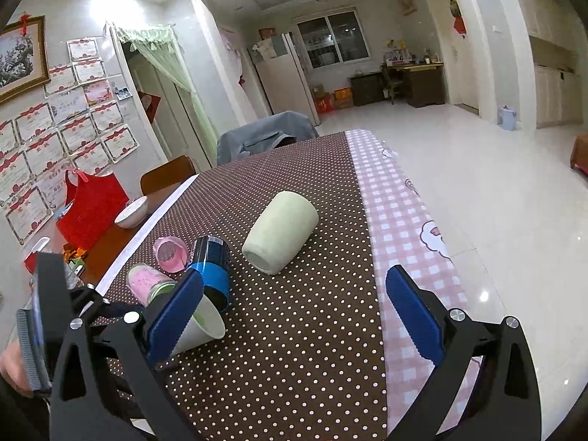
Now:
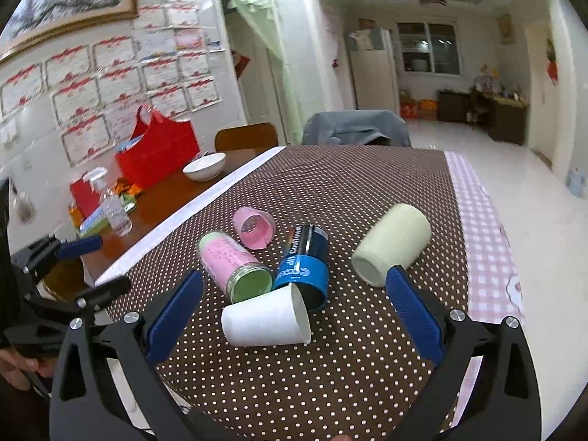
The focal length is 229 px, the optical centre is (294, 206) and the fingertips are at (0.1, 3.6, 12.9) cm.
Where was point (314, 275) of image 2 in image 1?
[210, 278]
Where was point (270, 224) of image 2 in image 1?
[182, 247]
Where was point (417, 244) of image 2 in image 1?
[300, 225]
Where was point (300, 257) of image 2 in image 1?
[196, 265]
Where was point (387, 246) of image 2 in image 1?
[271, 234]
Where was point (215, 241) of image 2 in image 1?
[136, 272]
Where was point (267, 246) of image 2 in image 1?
[186, 267]
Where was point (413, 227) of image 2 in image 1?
[295, 210]
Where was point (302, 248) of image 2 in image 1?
[199, 258]
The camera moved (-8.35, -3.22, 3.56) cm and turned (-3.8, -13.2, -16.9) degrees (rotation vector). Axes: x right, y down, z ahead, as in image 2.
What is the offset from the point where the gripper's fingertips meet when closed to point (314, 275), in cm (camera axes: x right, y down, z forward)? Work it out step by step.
Same point in image 1: (210, 278)
Lens distortion: too large to triangulate
Depth by eye ≈ 24.1 cm
Right of the camera ≈ 2.2 cm
Down from the camera ≈ 7.6 cm
Offset = (right, down, depth) - fingertips = (2.2, 7.6, 24.1) - (0.1, 3.6, 12.9) = (2.1, 4.0, 11.2) cm
Would closing now pinch that exact spot? no
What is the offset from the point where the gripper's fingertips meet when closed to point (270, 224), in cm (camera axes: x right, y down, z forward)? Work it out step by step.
Same point in image 1: (182, 247)
Lens distortion: too large to triangulate
Depth by eye ≈ 38.6 cm
Right of the camera ≈ -4.0 cm
Down from the camera ≈ 3.2 cm
Offset = (right, down, depth) - fingertips = (-4.0, 3.2, 38.6) - (0.1, 3.6, 12.9) = (-4.1, -0.4, 25.7) cm
Would closing now pinch that exact spot? no
